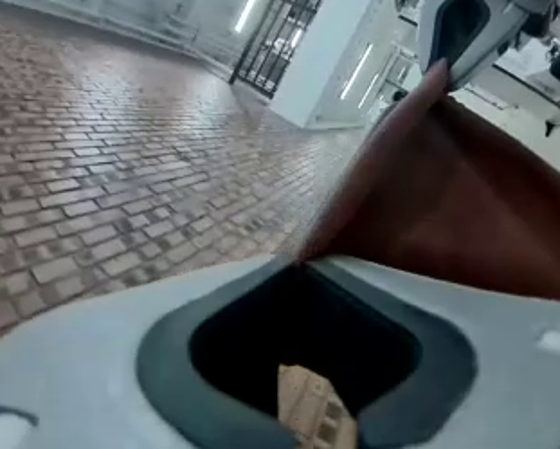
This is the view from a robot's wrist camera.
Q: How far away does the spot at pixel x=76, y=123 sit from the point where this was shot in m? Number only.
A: 1.09
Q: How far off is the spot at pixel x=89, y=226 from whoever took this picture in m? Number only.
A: 0.78
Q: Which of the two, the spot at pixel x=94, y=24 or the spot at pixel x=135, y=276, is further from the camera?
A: spot at pixel x=94, y=24
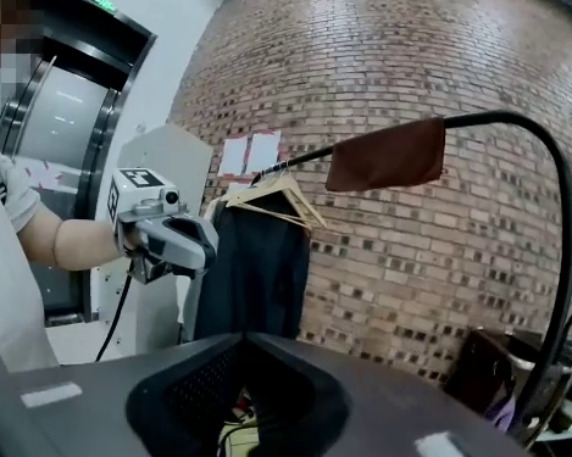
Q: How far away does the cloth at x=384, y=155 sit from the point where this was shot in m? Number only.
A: 0.40
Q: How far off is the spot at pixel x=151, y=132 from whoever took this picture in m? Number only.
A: 1.05
